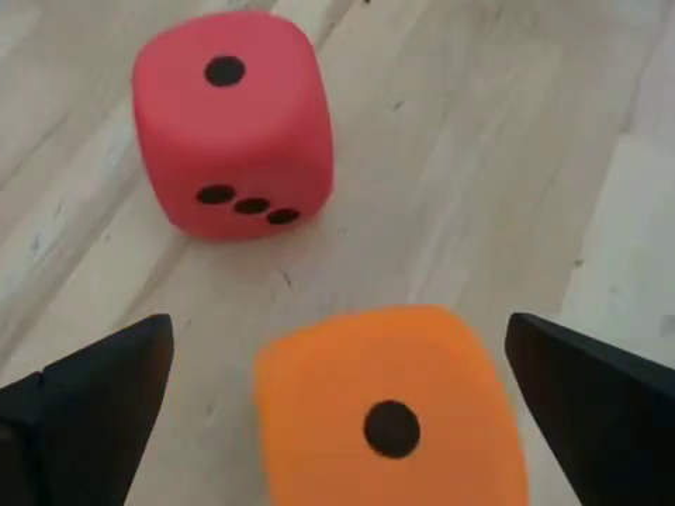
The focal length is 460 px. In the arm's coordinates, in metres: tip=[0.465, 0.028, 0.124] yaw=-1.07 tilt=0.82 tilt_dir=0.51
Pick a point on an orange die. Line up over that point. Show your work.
Orange die: pixel (384, 408)
Spot straight below the gripper: (330, 372)
Error right in the image ≈ 0.017 m
Error up in the image ≈ -0.011 m
Image right, in the arm's axes = (cos(yaw), sin(yaw)) = (cos(-1.07), sin(-1.07)) = (0.480, -0.877)
Image up, in the arm's axes = (-sin(yaw), cos(yaw)) = (0.877, 0.480)
Move = error right × image right + error up × image up = 0.017 × (0.480, -0.877) + (-0.011) × (0.877, 0.480) = (-0.001, -0.020) m
Target = tip + move = (0.465, 0.028) + (-0.001, -0.020) = (0.464, 0.008) m
Distance to move = √((-0.001)² + (-0.020)²) = 0.02002 m
Lined up already (within 0.02 m)? 0.02002 ≥ 0.02, so no
